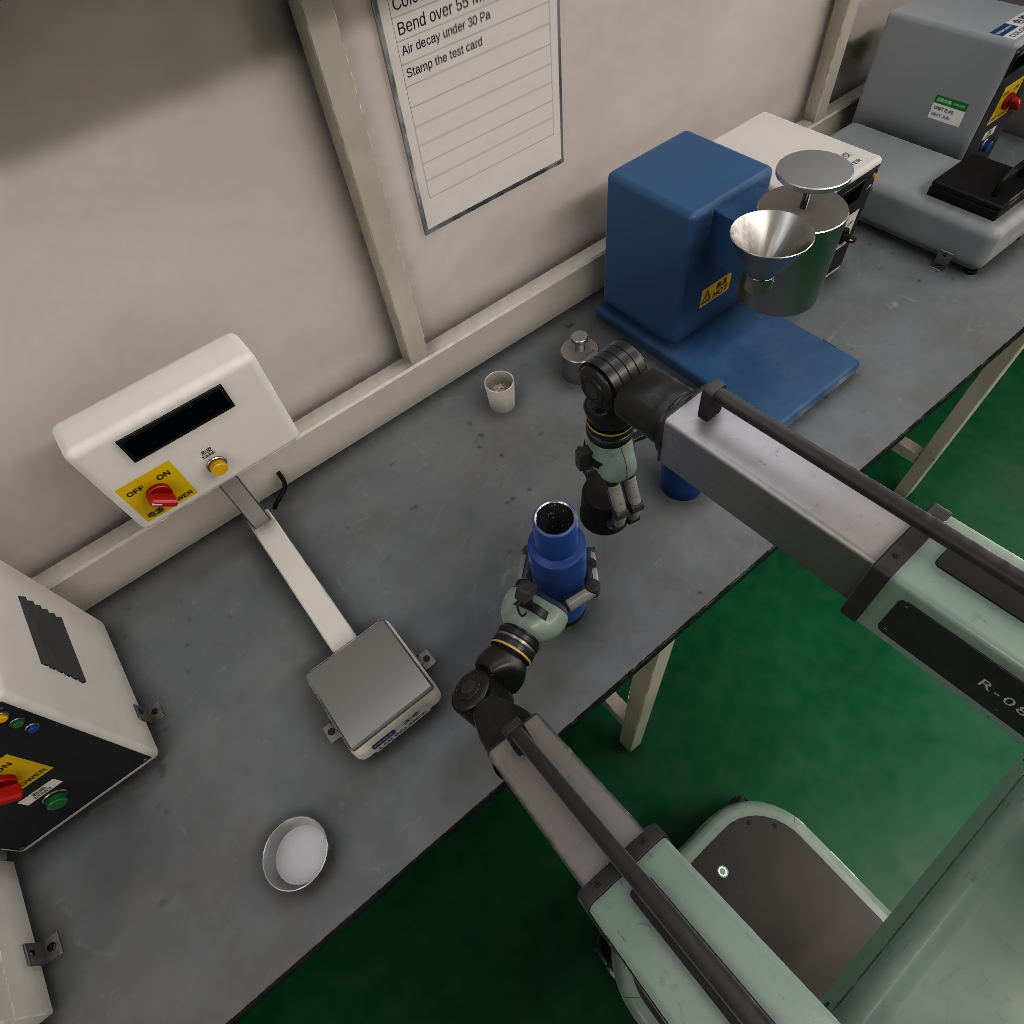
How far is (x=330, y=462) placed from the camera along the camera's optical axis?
3.810 ft

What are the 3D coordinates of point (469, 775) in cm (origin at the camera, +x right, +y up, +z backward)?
(-5.7, -35.6, -83.6)

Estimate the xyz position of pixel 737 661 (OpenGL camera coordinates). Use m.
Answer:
(0.614, -0.407, -1.686)

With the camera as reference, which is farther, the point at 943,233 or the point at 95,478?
the point at 943,233

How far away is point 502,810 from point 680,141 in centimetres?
150.2

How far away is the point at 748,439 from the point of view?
1.900ft

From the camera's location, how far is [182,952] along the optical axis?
0.756 meters

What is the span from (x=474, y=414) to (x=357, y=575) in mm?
385

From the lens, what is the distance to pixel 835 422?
110.0 cm

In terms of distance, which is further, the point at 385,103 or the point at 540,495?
the point at 540,495

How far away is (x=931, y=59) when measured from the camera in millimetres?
1288

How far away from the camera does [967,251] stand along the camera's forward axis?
124.3 cm

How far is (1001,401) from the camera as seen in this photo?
207.7cm

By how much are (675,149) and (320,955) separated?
5.994 feet

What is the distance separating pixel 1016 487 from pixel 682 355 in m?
1.428

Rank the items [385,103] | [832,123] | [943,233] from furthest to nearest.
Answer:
[832,123], [943,233], [385,103]

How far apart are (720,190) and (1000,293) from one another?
68.3cm

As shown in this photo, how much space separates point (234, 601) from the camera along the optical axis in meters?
1.018

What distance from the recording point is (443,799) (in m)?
0.822

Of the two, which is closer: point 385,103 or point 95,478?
point 95,478

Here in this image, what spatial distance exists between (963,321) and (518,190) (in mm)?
895

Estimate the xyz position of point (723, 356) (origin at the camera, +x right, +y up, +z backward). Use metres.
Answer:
(0.401, 0.295, -1.173)

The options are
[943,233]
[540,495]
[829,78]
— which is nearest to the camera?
[540,495]
